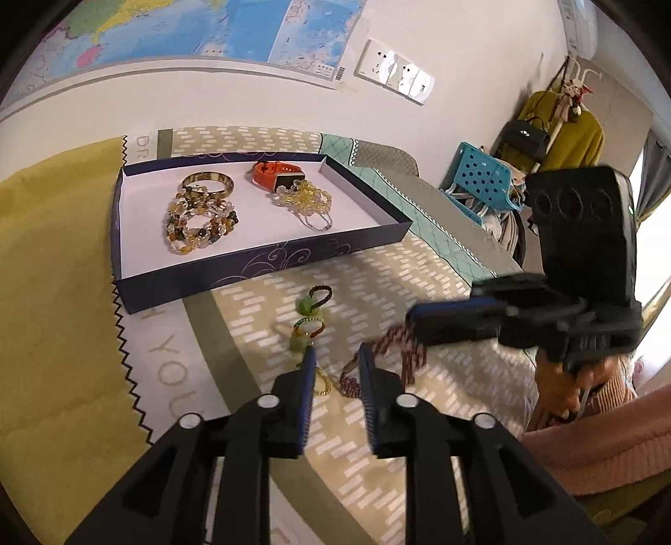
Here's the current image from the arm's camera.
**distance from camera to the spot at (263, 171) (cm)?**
31.0 cm.

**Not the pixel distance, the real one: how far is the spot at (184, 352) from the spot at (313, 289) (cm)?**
10.3 cm.

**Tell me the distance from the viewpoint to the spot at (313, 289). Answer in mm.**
193 mm.

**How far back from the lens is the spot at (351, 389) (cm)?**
15.4 cm.

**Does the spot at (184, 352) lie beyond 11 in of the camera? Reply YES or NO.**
NO.

